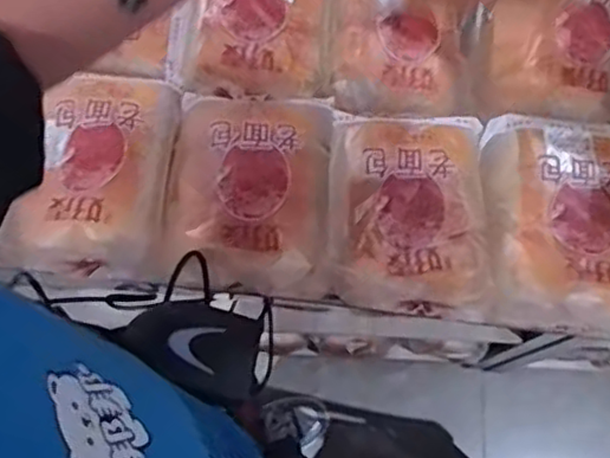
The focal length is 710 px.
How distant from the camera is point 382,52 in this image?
0.690 m

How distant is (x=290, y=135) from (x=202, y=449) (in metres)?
0.350

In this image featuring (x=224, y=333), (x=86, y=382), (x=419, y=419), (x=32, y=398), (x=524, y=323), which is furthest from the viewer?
(x=419, y=419)

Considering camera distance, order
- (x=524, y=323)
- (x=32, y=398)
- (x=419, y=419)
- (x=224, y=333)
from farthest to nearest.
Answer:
(x=419, y=419) → (x=524, y=323) → (x=224, y=333) → (x=32, y=398)

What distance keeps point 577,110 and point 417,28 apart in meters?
0.179

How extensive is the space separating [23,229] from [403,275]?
34.1 cm

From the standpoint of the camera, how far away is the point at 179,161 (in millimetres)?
691

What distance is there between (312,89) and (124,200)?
0.212 metres

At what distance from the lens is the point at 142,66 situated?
28.27 inches

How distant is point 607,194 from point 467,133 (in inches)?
5.70

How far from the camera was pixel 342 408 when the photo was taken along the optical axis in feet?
4.891

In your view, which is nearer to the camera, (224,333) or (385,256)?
(224,333)

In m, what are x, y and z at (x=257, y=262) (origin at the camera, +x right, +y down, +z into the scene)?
(-0.042, 0.029, 0.637)

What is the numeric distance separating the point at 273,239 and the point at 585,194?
0.976 feet

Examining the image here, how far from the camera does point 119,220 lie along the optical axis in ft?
2.151

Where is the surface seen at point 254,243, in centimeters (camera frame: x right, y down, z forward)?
(-4.4, 1.2, 63.0)

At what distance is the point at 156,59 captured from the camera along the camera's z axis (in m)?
0.719

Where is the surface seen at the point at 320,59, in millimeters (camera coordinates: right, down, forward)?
(16, -170, 705)

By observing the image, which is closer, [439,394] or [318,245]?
[318,245]

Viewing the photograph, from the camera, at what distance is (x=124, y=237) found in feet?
2.166

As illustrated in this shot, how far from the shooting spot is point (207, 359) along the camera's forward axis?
0.539 metres

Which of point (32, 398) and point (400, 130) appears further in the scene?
point (400, 130)

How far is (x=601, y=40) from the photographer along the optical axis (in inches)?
27.14
